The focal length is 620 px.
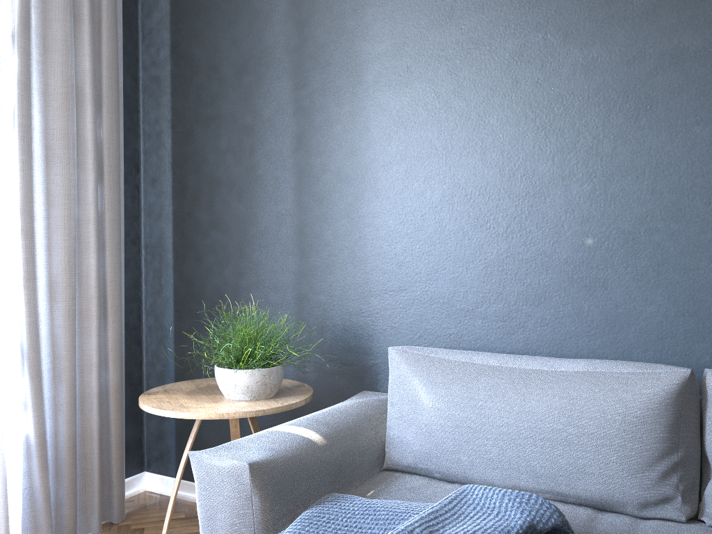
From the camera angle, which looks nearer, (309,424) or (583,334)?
(309,424)

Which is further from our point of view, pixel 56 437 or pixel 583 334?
pixel 56 437

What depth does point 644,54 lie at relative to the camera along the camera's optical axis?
185 cm

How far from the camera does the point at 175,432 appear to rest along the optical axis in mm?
2802

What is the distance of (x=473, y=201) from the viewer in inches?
83.1

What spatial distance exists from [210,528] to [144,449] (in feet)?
5.06

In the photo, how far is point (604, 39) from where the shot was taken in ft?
6.23

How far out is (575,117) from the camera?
1.94 meters

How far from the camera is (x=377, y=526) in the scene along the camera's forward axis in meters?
1.46

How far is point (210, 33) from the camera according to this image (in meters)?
2.64

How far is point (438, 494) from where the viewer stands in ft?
5.63

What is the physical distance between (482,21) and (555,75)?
32 centimetres

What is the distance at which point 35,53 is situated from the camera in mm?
2218

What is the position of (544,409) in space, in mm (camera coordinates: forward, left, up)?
(1643, -503, -354)

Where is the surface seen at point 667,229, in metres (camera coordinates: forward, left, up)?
(1.83, -0.92, 0.14)

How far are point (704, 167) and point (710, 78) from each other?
253mm

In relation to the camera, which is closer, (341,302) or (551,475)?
(551,475)

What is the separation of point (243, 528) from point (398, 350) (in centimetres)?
70

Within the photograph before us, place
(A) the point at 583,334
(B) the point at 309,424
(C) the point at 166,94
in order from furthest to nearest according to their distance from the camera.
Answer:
(C) the point at 166,94, (A) the point at 583,334, (B) the point at 309,424

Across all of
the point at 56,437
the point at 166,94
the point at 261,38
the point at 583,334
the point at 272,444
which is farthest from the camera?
the point at 166,94

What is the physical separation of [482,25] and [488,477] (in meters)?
1.45

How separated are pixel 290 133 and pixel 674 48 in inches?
53.7

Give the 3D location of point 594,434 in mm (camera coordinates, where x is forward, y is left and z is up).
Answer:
(1575, -610, -402)
